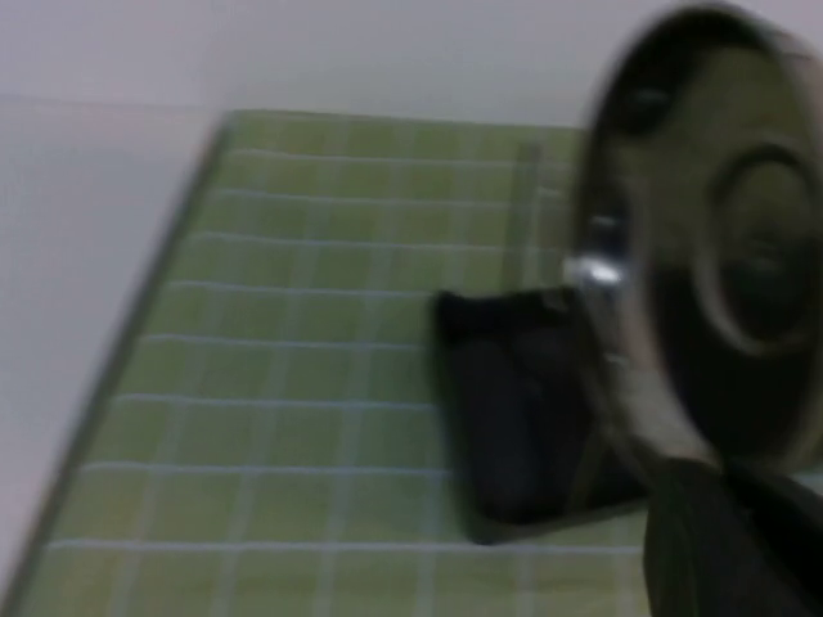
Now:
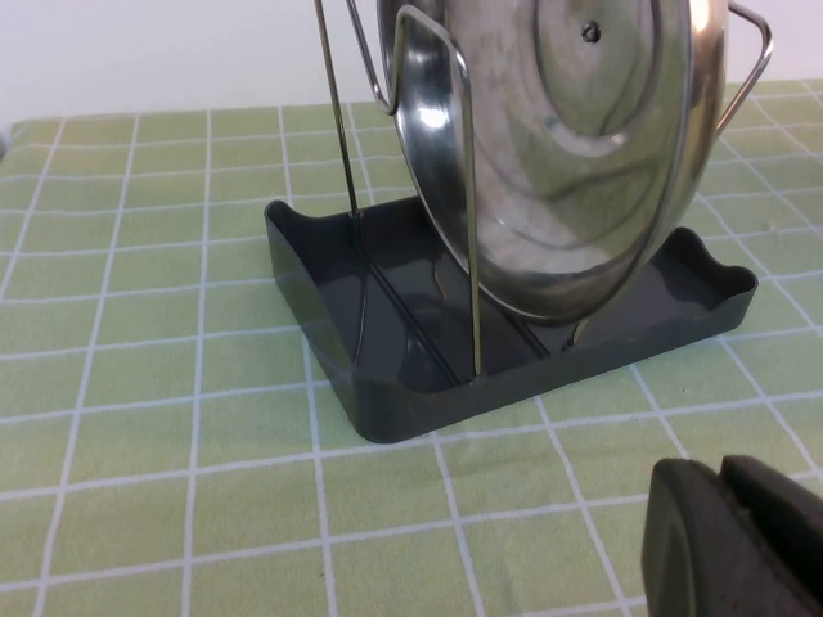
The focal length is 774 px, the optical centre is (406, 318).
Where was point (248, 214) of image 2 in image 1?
[414, 263]
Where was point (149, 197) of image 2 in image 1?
[333, 230]
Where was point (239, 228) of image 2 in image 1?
[403, 282]
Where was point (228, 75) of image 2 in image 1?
[417, 97]
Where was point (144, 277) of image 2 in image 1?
[321, 325]
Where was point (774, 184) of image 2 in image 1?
out of view
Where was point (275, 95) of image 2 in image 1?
[457, 119]
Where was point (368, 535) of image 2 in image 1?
out of view
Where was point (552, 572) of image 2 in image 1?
out of view
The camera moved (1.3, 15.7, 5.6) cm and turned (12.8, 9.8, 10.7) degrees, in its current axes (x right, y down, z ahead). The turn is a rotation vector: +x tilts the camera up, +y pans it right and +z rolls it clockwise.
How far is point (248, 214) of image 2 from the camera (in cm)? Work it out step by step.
Match in image 1: (414, 263)
Lens distortion: small
Corrected for the turn = (414, 263) rotated by (-12.8, -9.8, -10.7) degrees = (286, 449)
Shift in y = 449 - 214 = 235 px
Pixels from centre = 449 - 318 = 131 px
Depth = (focal length · move down - pixels from centre · move ahead) / shift = (774 · 15.7 - 131 · 5.6) / 235 = (12151.8 - 733.6) / 235 = 11418.2 / 235 = 48.6 cm
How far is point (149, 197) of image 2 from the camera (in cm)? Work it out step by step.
Match in image 1: (333, 230)
Lens distortion: small
Corrected for the turn = (333, 230) rotated by (-12.8, -9.8, -10.7) degrees = (197, 431)
Shift in y = 431 - 197 = 234 px
Pixels from centre = 431 - 318 = 113 px
Depth = (focal length · move down - pixels from centre · move ahead) / shift = (774 · 15.7 - 113 · 5.6) / 234 = (12151.8 - 632.8) / 234 = 11519 / 234 = 49.2 cm
